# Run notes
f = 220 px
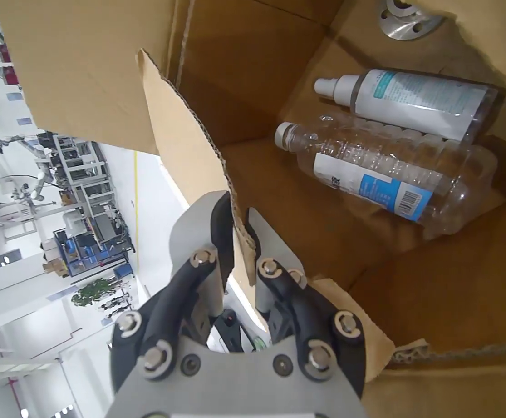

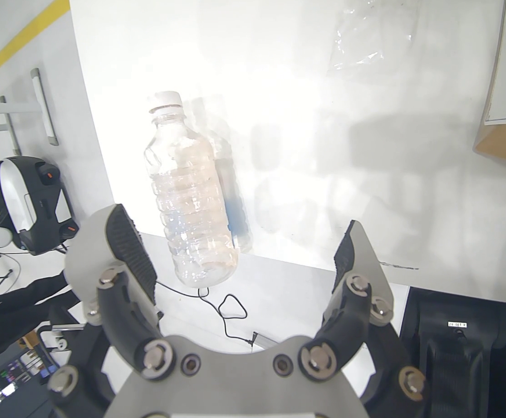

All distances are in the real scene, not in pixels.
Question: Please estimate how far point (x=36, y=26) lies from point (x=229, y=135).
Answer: 187 centimeters.

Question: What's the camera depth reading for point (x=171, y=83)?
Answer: 22 centimeters.

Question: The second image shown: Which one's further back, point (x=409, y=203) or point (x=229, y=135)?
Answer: Point (x=229, y=135).

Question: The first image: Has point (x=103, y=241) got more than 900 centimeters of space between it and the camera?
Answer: No.

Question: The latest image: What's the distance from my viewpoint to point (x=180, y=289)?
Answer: 131 centimeters.

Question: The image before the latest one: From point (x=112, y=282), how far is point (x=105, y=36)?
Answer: 715 centimeters.

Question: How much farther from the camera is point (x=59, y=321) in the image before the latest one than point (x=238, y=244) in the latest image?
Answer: 521 centimeters.

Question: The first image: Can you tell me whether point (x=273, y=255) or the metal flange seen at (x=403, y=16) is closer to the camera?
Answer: Point (x=273, y=255).

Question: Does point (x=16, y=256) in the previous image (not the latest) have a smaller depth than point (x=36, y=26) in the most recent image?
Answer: No.

